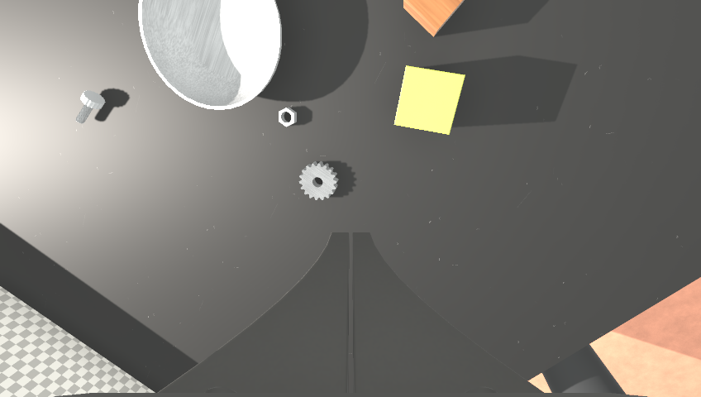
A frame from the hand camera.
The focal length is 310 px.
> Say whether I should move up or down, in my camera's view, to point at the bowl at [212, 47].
up
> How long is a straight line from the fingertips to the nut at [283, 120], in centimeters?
approximately 24.6 centimetres
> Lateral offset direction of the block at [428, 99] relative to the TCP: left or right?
right
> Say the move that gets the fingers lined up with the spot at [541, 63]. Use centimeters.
16.3 centimetres right, 2.7 centimetres up
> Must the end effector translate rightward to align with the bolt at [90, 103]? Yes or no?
no
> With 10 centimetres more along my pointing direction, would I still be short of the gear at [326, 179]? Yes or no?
yes
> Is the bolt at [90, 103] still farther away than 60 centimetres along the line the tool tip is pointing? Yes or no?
no
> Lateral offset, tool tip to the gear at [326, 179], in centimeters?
2.5 centimetres left
